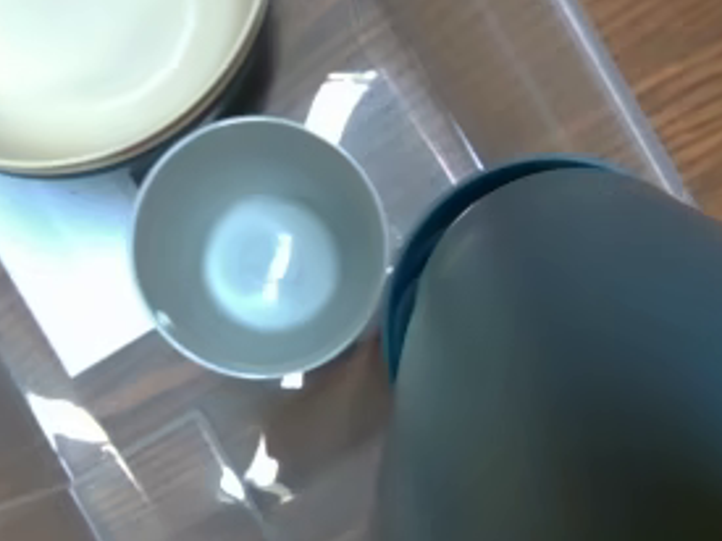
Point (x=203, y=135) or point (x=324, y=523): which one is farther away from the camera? point (x=324, y=523)
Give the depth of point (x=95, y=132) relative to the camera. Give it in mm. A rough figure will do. approx. 357 mm
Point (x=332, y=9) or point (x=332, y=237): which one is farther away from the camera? point (x=332, y=9)
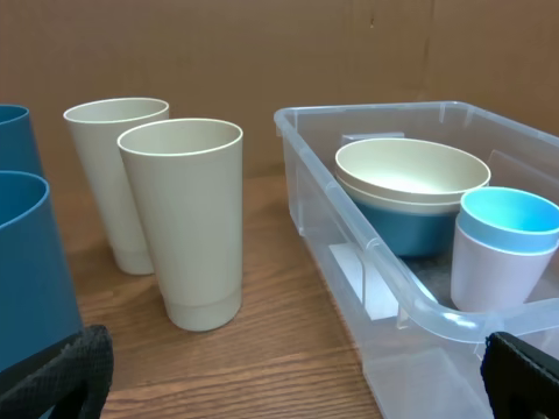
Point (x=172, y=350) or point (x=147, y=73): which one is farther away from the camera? point (x=147, y=73)
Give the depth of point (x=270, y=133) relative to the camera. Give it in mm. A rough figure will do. approx. 609 mm
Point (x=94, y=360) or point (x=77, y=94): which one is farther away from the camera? point (x=77, y=94)
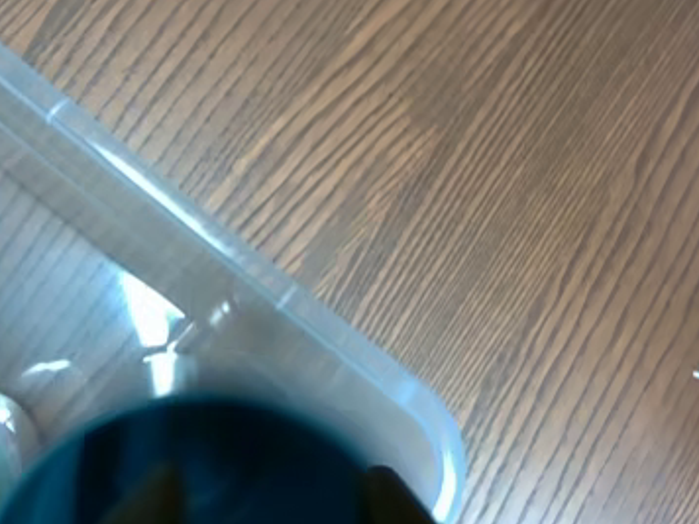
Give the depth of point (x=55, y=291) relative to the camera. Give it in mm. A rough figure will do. approx. 281 mm
